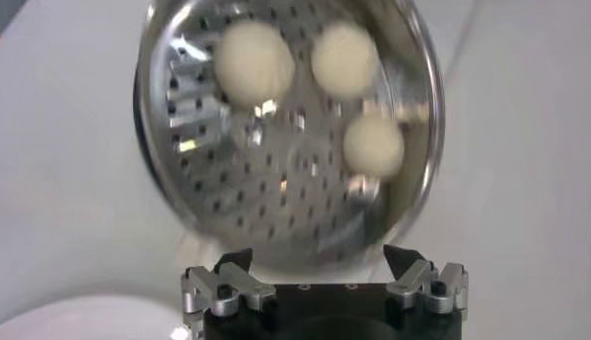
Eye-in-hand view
Query: Measure how far pixel (464, 203) and the steamer at (176, 149) are from each other.
Result: 17.6 inches
Query: what is distance of the steamer at (176, 149) to the camera
Result: 11.4 inches
Query: What depth does the camera see pixel (112, 137) at?
Result: 15.6 inches
Query: Distance from camera to pixel (144, 175): does it exceed 40 inches? Return a boolean.
Result: False
Query: How far does pixel (144, 175) sit from pixel (525, 165)?
Result: 21.0 inches
Query: Of pixel (525, 165) and pixel (38, 137), which is a longer way from the camera?
Result: Pixel (525, 165)
